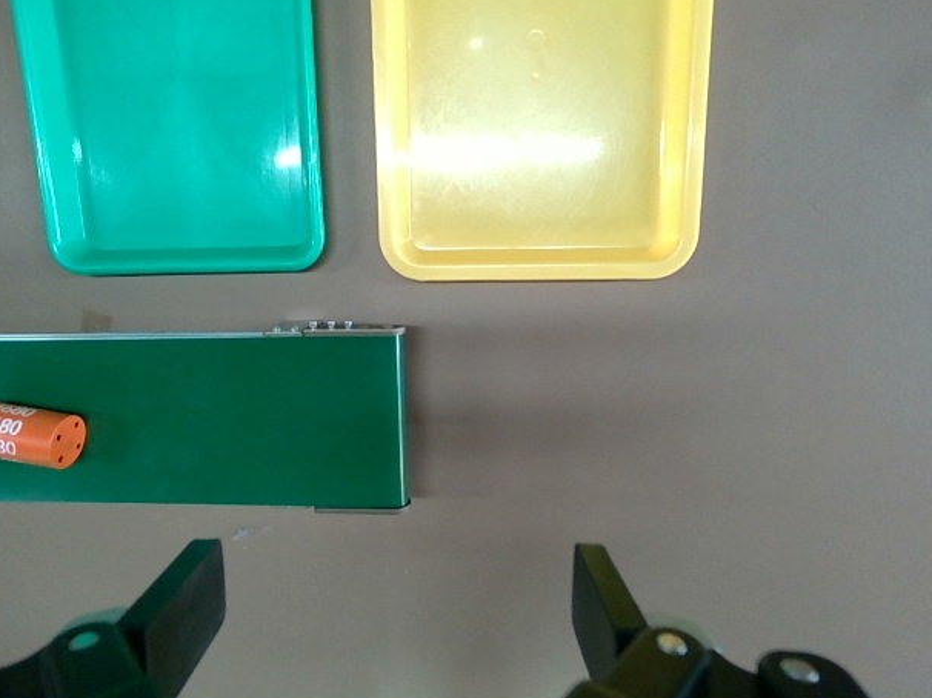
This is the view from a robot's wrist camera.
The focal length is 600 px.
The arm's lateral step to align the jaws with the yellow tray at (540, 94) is 10 cm right.
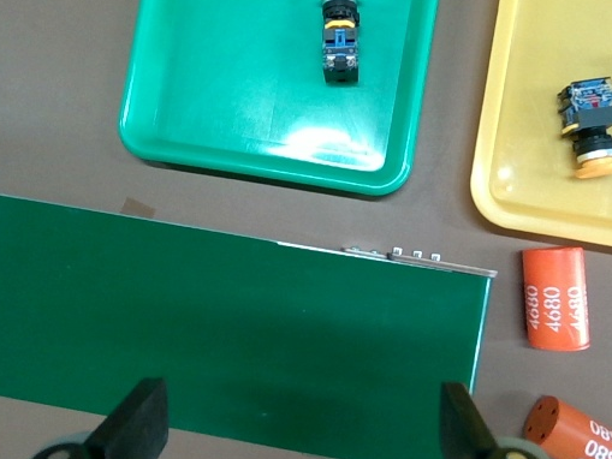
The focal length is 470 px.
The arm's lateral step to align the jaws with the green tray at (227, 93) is 9 cm left.
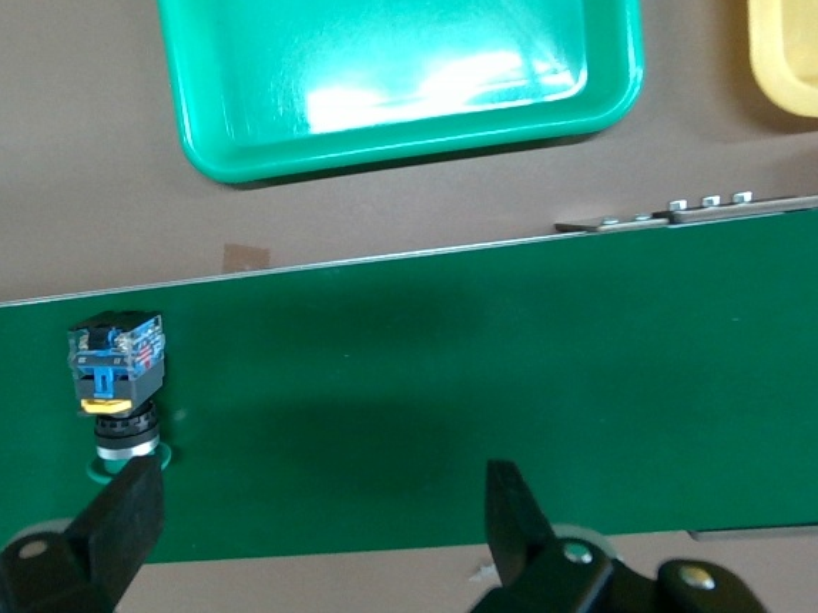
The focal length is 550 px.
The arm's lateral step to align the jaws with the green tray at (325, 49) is 1 cm left.
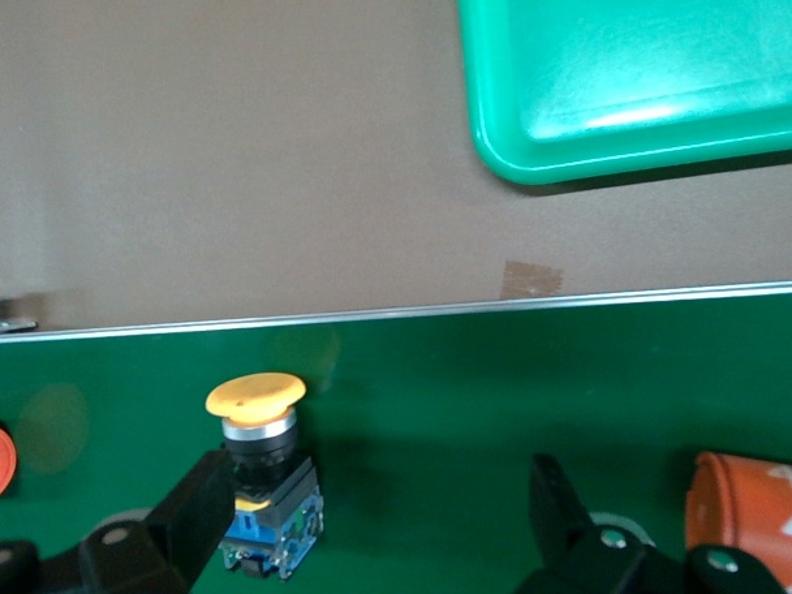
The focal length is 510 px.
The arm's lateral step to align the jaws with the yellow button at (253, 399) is 5 cm left.
